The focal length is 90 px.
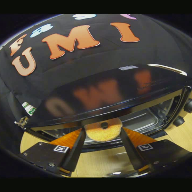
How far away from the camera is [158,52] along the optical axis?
1.835 ft

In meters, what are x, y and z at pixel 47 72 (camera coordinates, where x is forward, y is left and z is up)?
(0.671, 0.438, 0.249)

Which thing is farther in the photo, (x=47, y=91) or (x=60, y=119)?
(x=47, y=91)

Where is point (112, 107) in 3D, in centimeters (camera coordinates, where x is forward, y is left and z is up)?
(10.8, -2.0, -1.6)

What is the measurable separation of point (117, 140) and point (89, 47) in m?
0.70

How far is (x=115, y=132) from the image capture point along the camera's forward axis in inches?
5.78

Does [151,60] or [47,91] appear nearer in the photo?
[151,60]

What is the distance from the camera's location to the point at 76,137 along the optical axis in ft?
0.37

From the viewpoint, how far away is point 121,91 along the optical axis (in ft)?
0.44

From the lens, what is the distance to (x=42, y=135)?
156 mm

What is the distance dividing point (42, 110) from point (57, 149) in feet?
0.47

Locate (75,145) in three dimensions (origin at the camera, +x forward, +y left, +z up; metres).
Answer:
(0.088, 0.027, -0.069)

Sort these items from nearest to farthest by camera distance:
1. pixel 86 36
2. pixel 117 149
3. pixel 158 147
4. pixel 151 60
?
pixel 158 147
pixel 117 149
pixel 86 36
pixel 151 60

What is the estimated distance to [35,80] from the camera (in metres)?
0.70

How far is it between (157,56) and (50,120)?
0.92m

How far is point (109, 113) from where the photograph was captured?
0.10m

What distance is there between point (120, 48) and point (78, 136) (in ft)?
2.38

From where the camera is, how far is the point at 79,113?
4.66 inches

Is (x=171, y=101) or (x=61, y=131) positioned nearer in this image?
(x=171, y=101)

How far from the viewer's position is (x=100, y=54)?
61.3 cm

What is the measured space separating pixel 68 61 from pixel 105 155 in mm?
724

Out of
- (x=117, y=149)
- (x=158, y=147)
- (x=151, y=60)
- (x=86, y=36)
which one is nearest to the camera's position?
(x=158, y=147)

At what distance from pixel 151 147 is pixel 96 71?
0.70 metres
